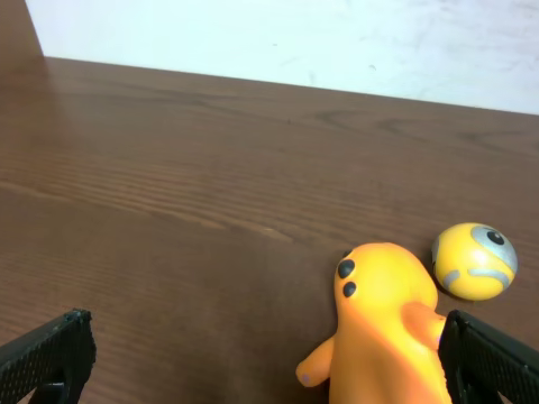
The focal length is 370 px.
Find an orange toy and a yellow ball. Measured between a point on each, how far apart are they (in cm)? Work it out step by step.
Orange toy: pixel (377, 359), depth ≈ 18.8 cm
Yellow ball: pixel (475, 259), depth ≈ 25.3 cm
Offset across the image ≈ 9.8 cm
Depth offset = 25.3 - 18.8 = 6.5 cm
Distance = √(offset across the image² + depth offset²) = √(9.8² + 6.5²) = 11.8 cm
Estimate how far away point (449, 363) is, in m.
0.095
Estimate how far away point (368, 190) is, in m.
0.389
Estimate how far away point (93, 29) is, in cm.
62.0
